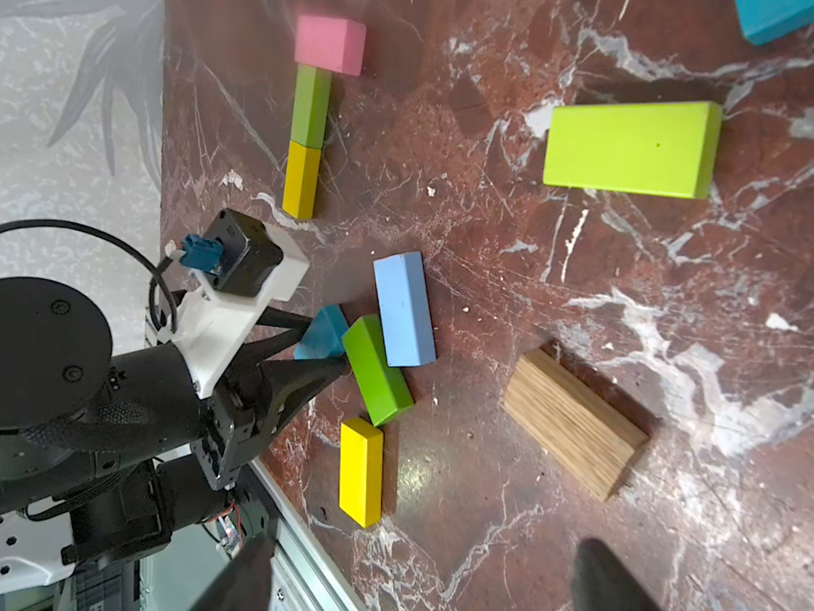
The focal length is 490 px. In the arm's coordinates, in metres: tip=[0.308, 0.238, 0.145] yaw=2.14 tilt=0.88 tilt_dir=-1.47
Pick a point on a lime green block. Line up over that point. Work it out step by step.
Lime green block: at (618, 147)
Where the gripper would land: (688, 392)
Offset right in the picture ≈ -0.025 m
Offset up in the picture ≈ 0.086 m
Picture right, in the arm's axes = (cos(yaw), sin(yaw)) = (cos(2.14), sin(2.14)) = (-0.539, 0.842)
Picture up, in the arm's axes = (-sin(yaw), cos(yaw)) = (-0.842, -0.539)
Move = offset right × picture right + offset up × picture up = -0.025 × (-0.539, 0.842) + 0.086 × (-0.842, -0.539) = (-0.059, -0.067) m
Goal = tip + move = (0.308, 0.238) + (-0.059, -0.067) = (0.249, 0.171) m
Length of the move = √((-0.059)² + (-0.067)²) = 0.089 m
Lined up before the move (within 0.02 m)? 0.089 ≥ 0.02, so no
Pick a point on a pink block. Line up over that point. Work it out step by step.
Pink block: at (331, 41)
Where the gripper would land: (688, 392)
Offset right in the picture ≈ -0.215 m
Offset up in the picture ≈ 0.166 m
Picture right, in the arm's axes = (cos(yaw), sin(yaw)) = (cos(2.14), sin(2.14)) = (-0.539, 0.842)
Picture up, in the arm's axes = (-sin(yaw), cos(yaw)) = (-0.842, -0.539)
Move = offset right × picture right + offset up × picture up = -0.215 × (-0.539, 0.842) + 0.166 × (-0.842, -0.539) = (-0.024, -0.271) m
Goal = tip + move = (0.308, 0.238) + (-0.024, -0.271) = (0.284, -0.033) m
Length of the move = √((-0.024)² + (-0.271)²) = 0.272 m
Lined up before the move (within 0.02 m)? 0.272 ≥ 0.02, so no
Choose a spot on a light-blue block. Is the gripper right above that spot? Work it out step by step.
Light-blue block: at (404, 308)
Where the gripper would land: (688, 392)
Offset right in the picture ≈ -0.147 m
Offset up in the picture ≈ 0.013 m
Picture right, in the arm's axes = (cos(yaw), sin(yaw)) = (cos(2.14), sin(2.14)) = (-0.539, 0.842)
Picture up, in the arm's axes = (-sin(yaw), cos(yaw)) = (-0.842, -0.539)
Move = offset right × picture right + offset up × picture up = -0.147 × (-0.539, 0.842) + 0.013 × (-0.842, -0.539) = (0.068, -0.131) m
Goal = tip + move = (0.308, 0.238) + (0.068, -0.131) = (0.376, 0.107) m
Length of the move = √(0.068² + (-0.131)²) = 0.148 m
Lined up (within 0.02 m)? 0.148 ≥ 0.02, so no
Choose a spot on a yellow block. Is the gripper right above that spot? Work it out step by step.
Yellow block: at (360, 440)
Where the gripper would land: (688, 392)
Offset right in the picture ≈ -0.193 m
Offset up in the picture ≈ -0.075 m
Picture right, in the arm's axes = (cos(yaw), sin(yaw)) = (cos(2.14), sin(2.14)) = (-0.539, 0.842)
Picture up, in the arm's axes = (-sin(yaw), cos(yaw)) = (-0.842, -0.539)
Move = offset right × picture right + offset up × picture up = -0.193 × (-0.539, 0.842) + (-0.075) × (-0.842, -0.539) = (0.167, -0.122) m
Goal = tip + move = (0.308, 0.238) + (0.167, -0.122) = (0.475, 0.116) m
Length of the move = √(0.167² + (-0.122)²) = 0.207 m
Lined up (within 0.02 m)? 0.207 ≥ 0.02, so no
